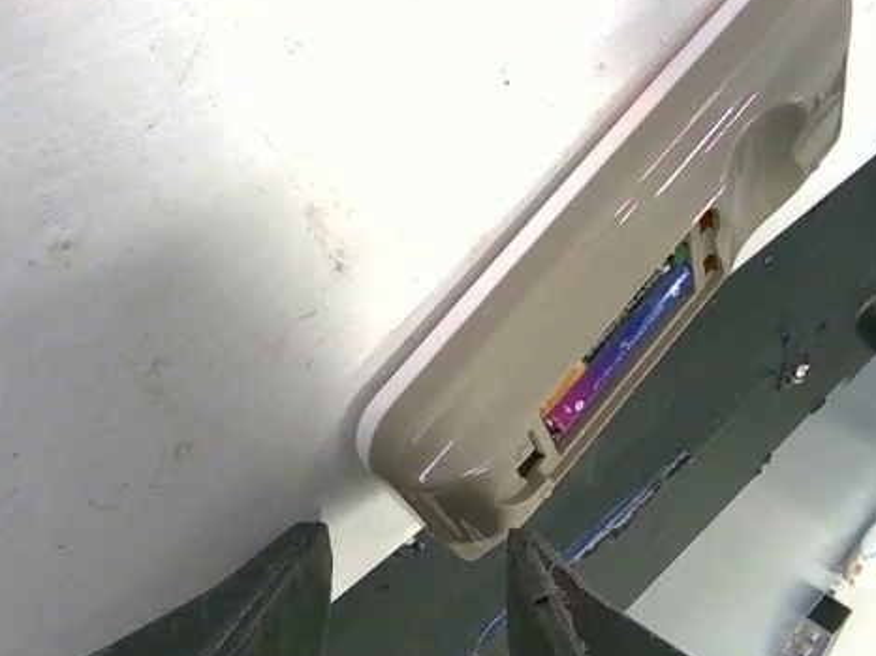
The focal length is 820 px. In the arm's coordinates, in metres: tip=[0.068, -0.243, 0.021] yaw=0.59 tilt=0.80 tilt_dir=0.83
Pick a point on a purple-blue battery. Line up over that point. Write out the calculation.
Purple-blue battery: at (673, 286)
Where the gripper would land: (416, 540)
Offset right in the image ≈ 0.062 m
Offset up in the image ≈ 0.030 m
Image right, in the arm's axes = (cos(yaw), sin(yaw)) = (cos(0.59), sin(0.59)) = (0.831, 0.556)
Image up, in the arm's axes = (-sin(yaw), cos(yaw)) = (-0.556, 0.831)
Move = offset right × image right + offset up × image up = 0.062 × (0.831, 0.556) + 0.030 × (-0.556, 0.831) = (0.035, 0.059) m
Goal = tip + move = (0.068, -0.243) + (0.035, 0.059) = (0.103, -0.184) m
Length of the move = √(0.035² + 0.059²) = 0.069 m
Lined up already (within 0.02 m)? 0.069 ≥ 0.02, so no
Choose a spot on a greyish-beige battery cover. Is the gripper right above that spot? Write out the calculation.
Greyish-beige battery cover: at (711, 145)
Where the gripper would land: (416, 540)
Offset right in the image ≈ 0.068 m
Offset up in the image ≈ 0.057 m
Image right, in the arm's axes = (cos(yaw), sin(yaw)) = (cos(0.59), sin(0.59)) = (0.831, 0.556)
Image up, in the arm's axes = (-sin(yaw), cos(yaw)) = (-0.556, 0.831)
Move = offset right × image right + offset up × image up = 0.068 × (0.831, 0.556) + 0.057 × (-0.556, 0.831) = (0.025, 0.085) m
Goal = tip + move = (0.068, -0.243) + (0.025, 0.085) = (0.093, -0.158) m
Length of the move = √(0.025² + 0.085²) = 0.089 m
Lined up (within 0.02 m)? 0.089 ≥ 0.02, so no
